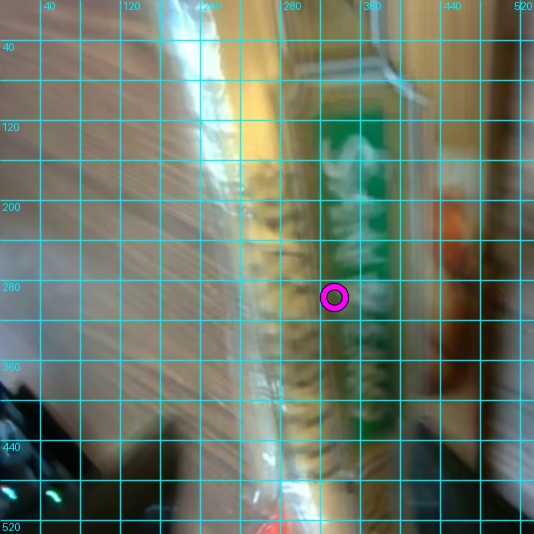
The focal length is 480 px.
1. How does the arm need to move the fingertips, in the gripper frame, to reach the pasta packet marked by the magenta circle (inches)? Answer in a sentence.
I can touch the pasta packet marked by the magenta circle with my fingertips by moving 0.3 inches right, 1.0 inches up and 0.4 inches forward.
